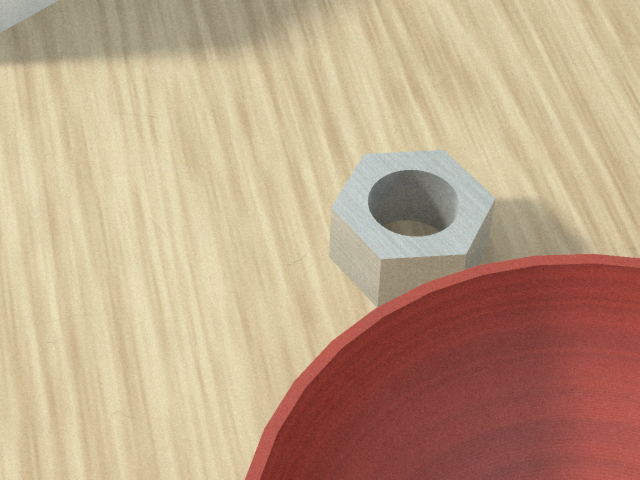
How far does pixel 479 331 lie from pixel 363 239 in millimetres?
50

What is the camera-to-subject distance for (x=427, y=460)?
34.8 cm

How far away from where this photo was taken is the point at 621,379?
14.04 inches

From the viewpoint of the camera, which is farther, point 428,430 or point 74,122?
point 74,122

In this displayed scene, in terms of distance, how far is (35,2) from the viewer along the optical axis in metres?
0.473

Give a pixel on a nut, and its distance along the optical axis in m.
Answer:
[411,198], 0.412 m

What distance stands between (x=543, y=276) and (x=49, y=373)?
0.424ft

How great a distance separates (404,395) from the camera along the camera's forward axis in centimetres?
34.5

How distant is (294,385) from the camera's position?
1.051 feet

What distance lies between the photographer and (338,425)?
0.333m

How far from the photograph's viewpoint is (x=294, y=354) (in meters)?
0.386

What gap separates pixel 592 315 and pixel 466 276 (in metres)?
0.034

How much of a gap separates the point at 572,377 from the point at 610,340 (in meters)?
0.013

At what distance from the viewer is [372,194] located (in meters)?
0.402

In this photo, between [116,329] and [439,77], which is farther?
[439,77]

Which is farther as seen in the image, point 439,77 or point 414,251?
point 439,77

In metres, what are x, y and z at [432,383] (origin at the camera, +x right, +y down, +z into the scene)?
(0.027, 0.034, 0.349)

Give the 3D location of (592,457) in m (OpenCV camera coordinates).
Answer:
(0.066, 0.052, 0.356)
